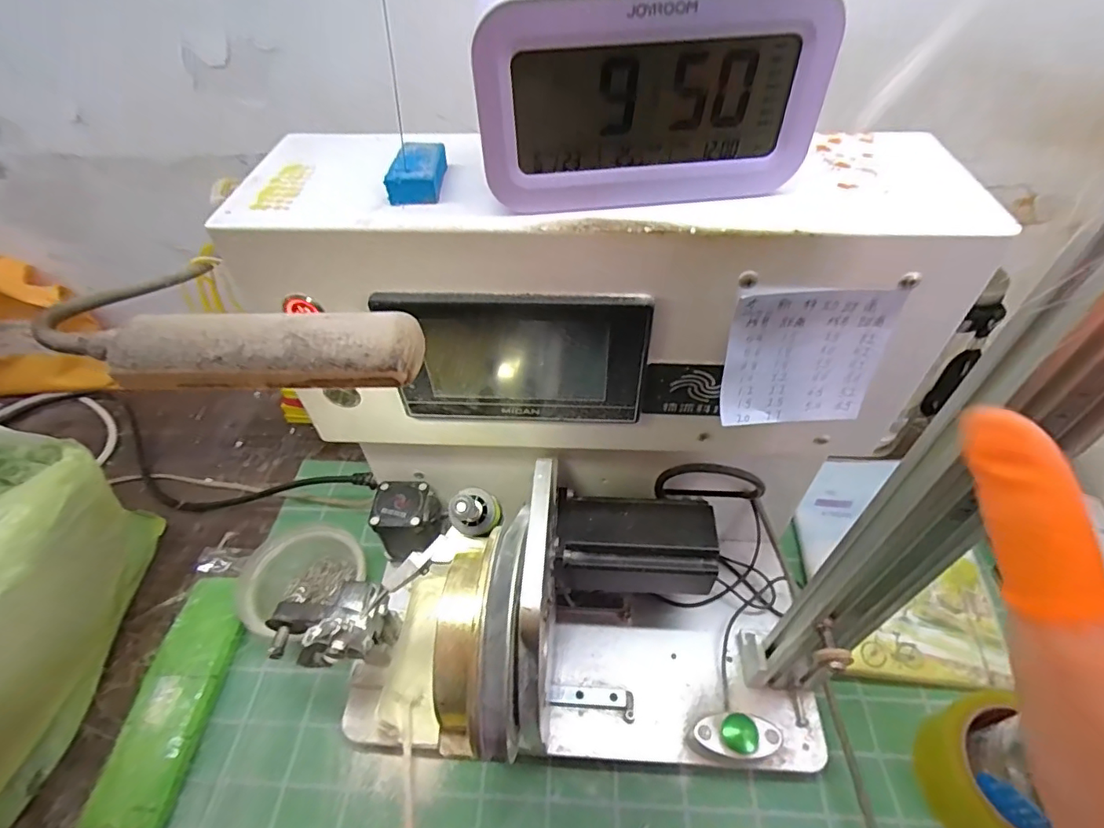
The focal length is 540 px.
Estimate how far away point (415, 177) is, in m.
0.245
